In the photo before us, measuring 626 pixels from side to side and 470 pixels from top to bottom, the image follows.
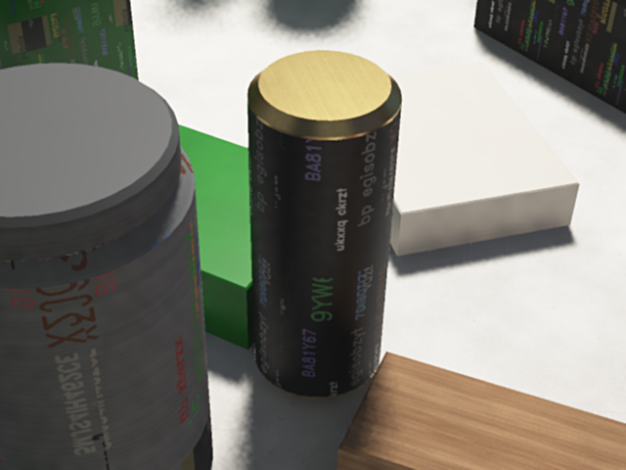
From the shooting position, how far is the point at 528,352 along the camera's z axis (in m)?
0.443

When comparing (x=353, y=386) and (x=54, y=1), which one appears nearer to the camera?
(x=353, y=386)

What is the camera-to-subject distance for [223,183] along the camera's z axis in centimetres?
47.1

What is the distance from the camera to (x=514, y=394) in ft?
1.262

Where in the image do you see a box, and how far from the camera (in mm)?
(470, 164), 501 mm

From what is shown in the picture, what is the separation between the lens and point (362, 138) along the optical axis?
33.8 cm

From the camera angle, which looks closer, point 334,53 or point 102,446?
point 102,446

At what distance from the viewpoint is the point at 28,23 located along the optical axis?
53.5 centimetres

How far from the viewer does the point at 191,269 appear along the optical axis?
31.4 cm

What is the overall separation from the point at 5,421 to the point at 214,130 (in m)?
0.282

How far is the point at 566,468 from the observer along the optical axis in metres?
0.359

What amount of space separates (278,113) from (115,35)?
0.257 metres

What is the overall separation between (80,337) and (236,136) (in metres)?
0.287

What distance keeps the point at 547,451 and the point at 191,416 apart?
0.125 m

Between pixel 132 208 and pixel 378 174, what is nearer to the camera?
pixel 132 208

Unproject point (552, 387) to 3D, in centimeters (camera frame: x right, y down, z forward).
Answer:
(9.8, 6.3, 42.8)

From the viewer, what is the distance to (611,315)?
46.1 centimetres

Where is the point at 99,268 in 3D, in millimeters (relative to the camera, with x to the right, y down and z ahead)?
(-57, 9, 279)
